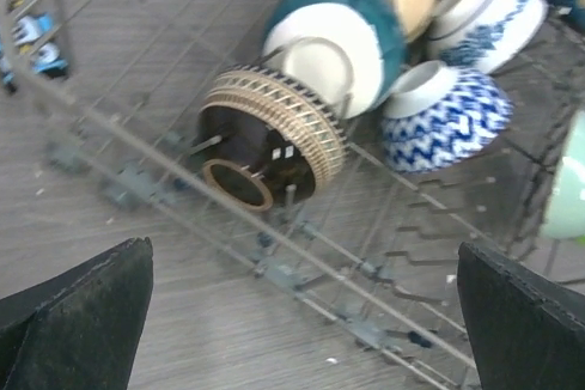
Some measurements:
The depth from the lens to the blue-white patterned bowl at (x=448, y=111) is 40 cm.
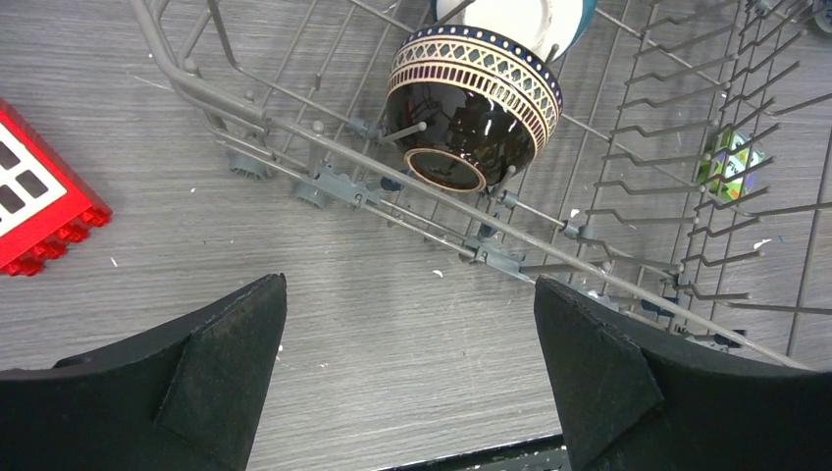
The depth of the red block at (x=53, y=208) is 25 cm.
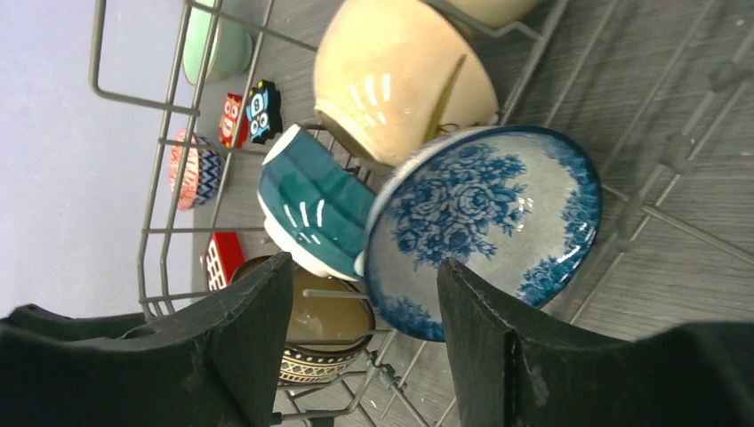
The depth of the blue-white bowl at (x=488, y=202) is 21 cm.
